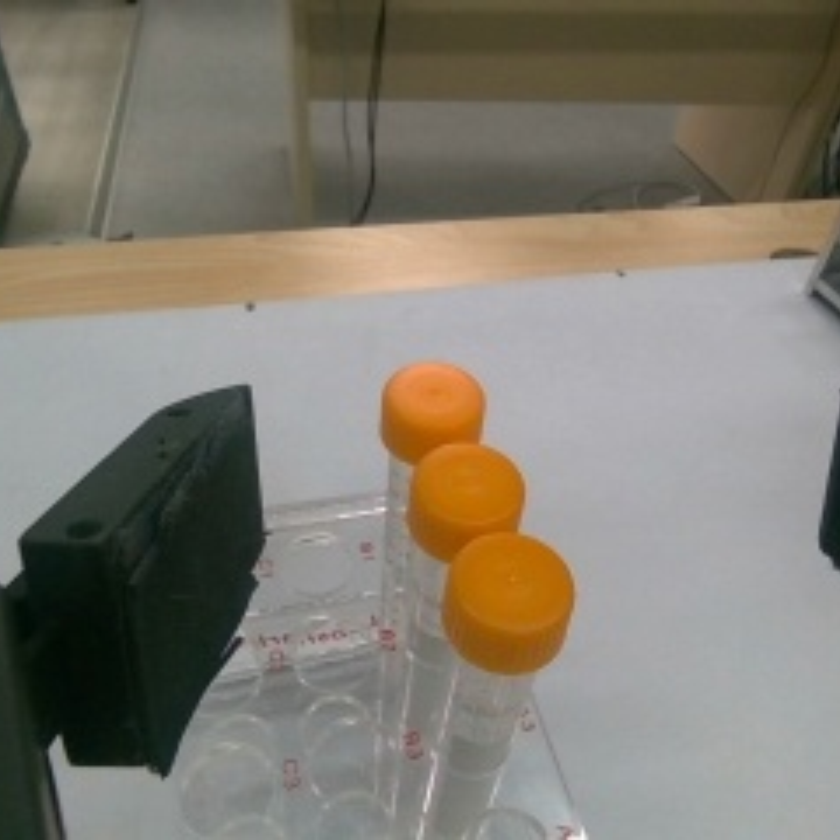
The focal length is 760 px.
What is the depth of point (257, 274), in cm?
42.4
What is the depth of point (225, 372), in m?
0.332
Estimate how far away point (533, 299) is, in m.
0.396
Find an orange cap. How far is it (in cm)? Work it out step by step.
Pixel: (509, 582)
Endpoints: (494, 669), (521, 535)
Span in the image = √((521 − 494)² + (669 − 535)²) = 137 px
Real span ≈ 2.2 cm
Distance from the camera = focal length × real span / span in the image = 760 × 2.2 / 137 = 12.2 cm
